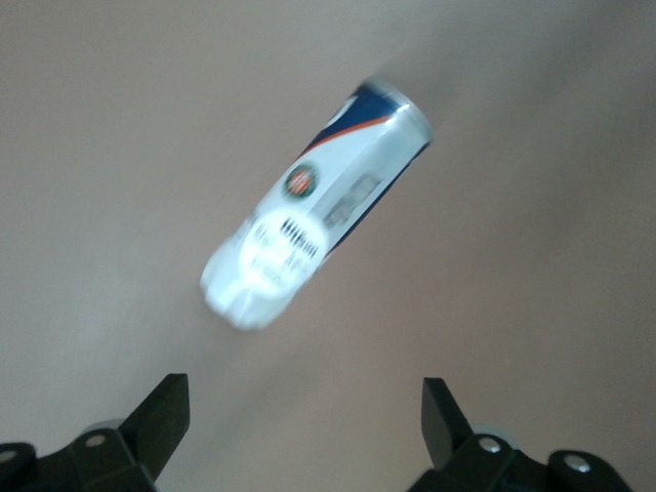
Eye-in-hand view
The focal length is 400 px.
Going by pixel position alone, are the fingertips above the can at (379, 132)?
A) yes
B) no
B)
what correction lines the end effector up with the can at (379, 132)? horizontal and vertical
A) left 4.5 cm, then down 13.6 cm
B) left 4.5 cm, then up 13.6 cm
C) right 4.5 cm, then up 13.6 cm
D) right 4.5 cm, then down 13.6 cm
C)
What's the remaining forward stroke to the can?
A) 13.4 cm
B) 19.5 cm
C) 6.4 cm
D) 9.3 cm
A)
